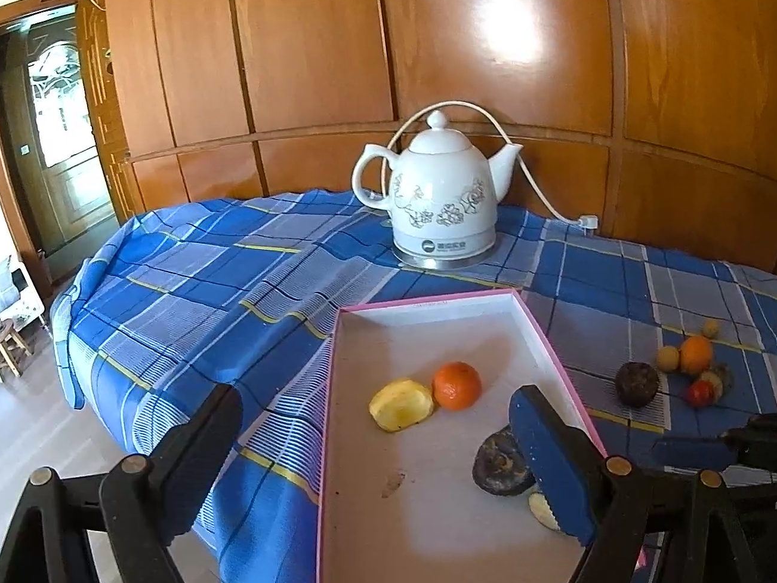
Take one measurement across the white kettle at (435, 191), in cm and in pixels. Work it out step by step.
Physical size ≈ 20.2 cm
Edge pixels: (359, 158), (496, 217)
Size in pixels = sqrt((496 - 359)^2 + (217 - 158)^2) = 149 px
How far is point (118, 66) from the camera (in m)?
0.91
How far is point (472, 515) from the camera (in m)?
0.20
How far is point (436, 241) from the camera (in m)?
0.46
